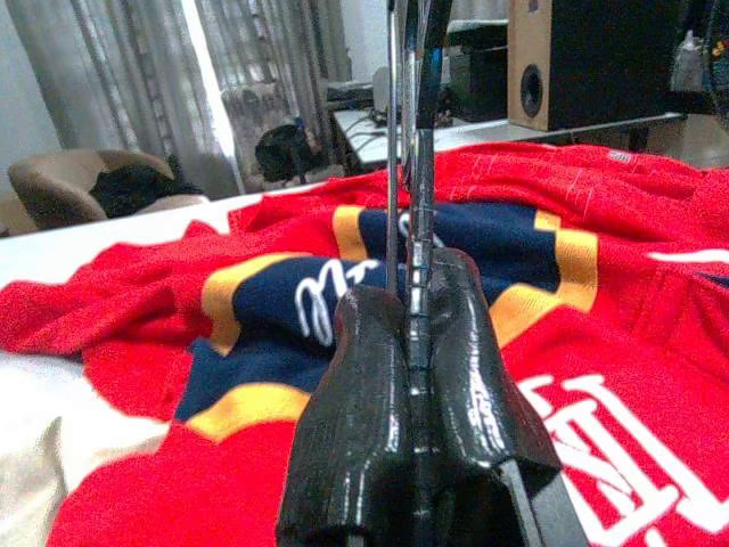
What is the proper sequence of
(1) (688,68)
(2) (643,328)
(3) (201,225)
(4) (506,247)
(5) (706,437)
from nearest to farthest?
(5) (706,437), (2) (643,328), (4) (506,247), (3) (201,225), (1) (688,68)

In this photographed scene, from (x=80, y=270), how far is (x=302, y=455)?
417mm

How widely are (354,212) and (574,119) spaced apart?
2.711 ft

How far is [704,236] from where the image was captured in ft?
0.972

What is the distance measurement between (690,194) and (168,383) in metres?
0.368

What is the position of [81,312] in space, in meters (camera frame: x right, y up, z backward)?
(-0.193, -0.028, -0.314)

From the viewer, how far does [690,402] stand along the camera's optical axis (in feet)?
0.490

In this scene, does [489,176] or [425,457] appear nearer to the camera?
[425,457]

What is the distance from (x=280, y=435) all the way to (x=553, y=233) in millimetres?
148

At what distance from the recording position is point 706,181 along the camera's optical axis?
0.326 metres

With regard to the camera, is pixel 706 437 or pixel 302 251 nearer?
pixel 706 437

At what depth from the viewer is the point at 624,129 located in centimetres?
94.9

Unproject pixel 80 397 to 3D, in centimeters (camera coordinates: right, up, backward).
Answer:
(-17.2, -7.5, -27.9)

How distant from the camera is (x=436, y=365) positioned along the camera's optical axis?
2.70 inches

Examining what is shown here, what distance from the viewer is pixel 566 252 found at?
0.207 metres

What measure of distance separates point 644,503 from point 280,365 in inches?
5.27

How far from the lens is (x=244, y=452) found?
15.1 centimetres

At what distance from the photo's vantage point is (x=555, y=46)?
878mm

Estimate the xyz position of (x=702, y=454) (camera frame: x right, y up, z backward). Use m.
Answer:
(0.097, -0.053, -0.134)

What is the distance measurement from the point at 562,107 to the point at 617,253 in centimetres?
84.3

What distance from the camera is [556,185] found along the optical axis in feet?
1.103

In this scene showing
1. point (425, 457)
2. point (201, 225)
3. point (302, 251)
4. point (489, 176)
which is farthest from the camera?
point (201, 225)

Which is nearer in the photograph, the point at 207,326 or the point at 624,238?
the point at 207,326
